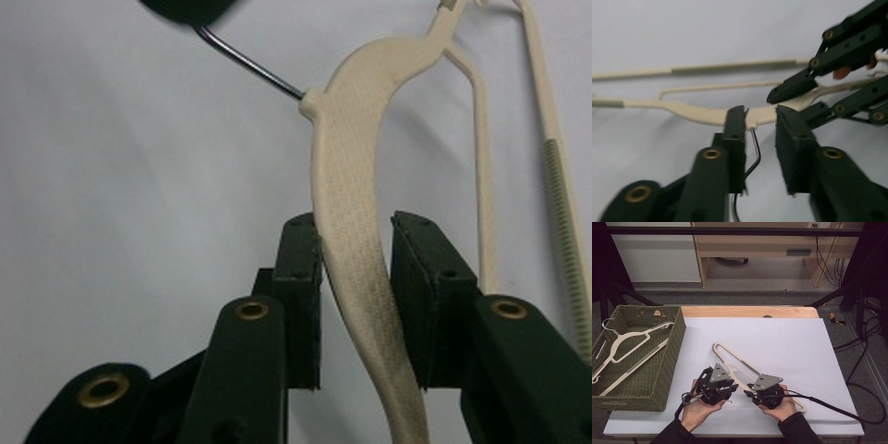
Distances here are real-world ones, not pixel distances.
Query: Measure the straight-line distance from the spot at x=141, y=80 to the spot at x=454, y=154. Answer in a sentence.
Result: Taking depth into account, the spot at x=141, y=80 and the spot at x=454, y=154 are 15.4 centimetres apart.
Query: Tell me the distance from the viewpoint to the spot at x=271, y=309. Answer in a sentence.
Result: Along the camera's viewing axis, the spot at x=271, y=309 is 6.9 centimetres out.
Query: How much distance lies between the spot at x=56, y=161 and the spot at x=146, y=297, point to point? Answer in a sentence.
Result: The vector from the spot at x=56, y=161 to the spot at x=146, y=297 has a length of 7.4 centimetres.
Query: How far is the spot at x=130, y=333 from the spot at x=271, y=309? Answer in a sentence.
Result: The vector from the spot at x=130, y=333 to the spot at x=271, y=309 has a length of 8.4 centimetres.
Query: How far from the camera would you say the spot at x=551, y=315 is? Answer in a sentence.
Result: The estimated depth of the spot at x=551, y=315 from the camera is 14.2 centimetres.
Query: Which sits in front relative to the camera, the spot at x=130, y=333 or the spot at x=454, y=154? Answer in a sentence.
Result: The nearer to the camera, of the spot at x=130, y=333 and the spot at x=454, y=154, is the spot at x=130, y=333.
